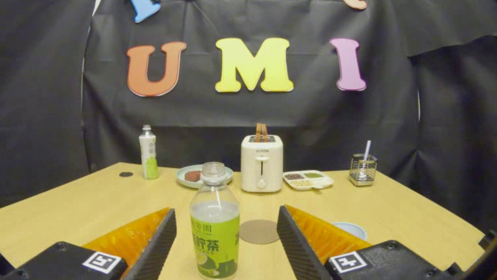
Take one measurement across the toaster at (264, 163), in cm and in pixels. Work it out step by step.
Actual size: about 11.8 cm
Edge pixels: (241, 163), (282, 163)
Size in pixels = 282 - 241 = 41 px
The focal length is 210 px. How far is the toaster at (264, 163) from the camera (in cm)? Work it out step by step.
Depth = focal length * actual size / size in pixels = 210 * 11.8 / 41 = 60.4 cm
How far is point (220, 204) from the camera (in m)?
0.199
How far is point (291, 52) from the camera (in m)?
0.879
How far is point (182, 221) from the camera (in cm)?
40.0
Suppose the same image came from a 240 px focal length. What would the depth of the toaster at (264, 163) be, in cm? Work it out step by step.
Depth = focal length * actual size / size in pixels = 240 * 11.8 / 41 = 69.1 cm
